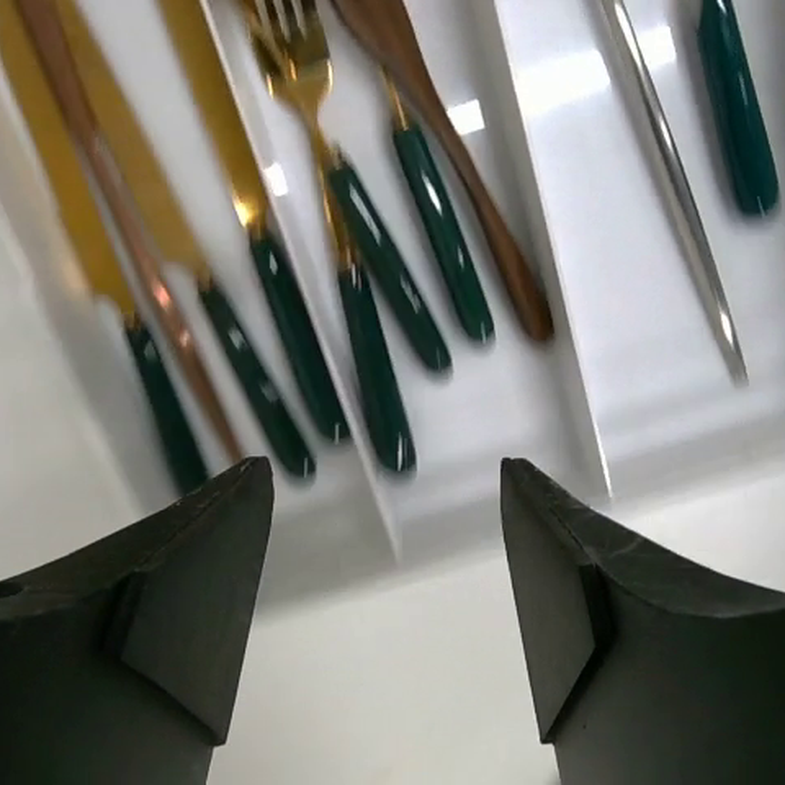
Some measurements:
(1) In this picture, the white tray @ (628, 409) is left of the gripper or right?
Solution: right
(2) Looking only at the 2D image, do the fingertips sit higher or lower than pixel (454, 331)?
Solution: lower
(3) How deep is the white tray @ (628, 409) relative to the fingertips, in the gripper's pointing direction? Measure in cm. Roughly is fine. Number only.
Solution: 8
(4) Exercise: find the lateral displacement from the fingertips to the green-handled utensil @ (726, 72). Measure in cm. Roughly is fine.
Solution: 11 to the right
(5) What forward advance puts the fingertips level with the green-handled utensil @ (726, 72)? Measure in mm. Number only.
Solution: 134
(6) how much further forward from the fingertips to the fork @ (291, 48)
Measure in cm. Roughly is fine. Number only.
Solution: 14
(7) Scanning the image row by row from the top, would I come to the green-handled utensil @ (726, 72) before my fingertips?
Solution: yes
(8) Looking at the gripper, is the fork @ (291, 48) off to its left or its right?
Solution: left
